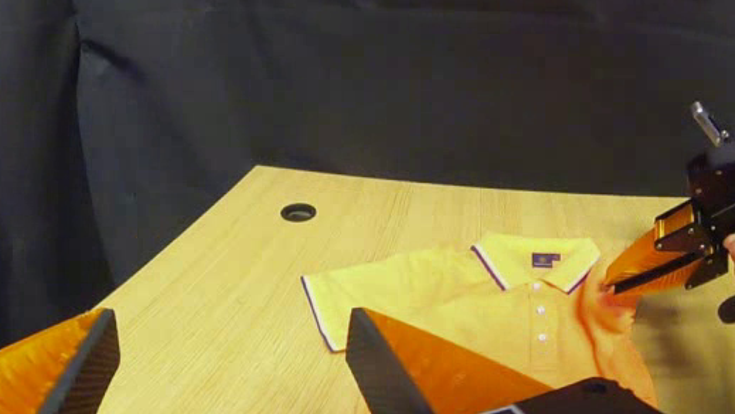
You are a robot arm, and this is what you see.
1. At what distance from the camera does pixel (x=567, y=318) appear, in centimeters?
46.6 centimeters
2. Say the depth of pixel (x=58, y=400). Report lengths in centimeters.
8.3 centimeters
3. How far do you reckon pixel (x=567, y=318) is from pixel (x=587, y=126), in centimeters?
34.4 centimeters
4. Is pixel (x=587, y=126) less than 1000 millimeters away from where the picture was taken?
yes
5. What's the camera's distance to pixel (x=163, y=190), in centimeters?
80.9 centimeters
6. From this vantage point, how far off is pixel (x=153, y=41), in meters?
0.681 meters
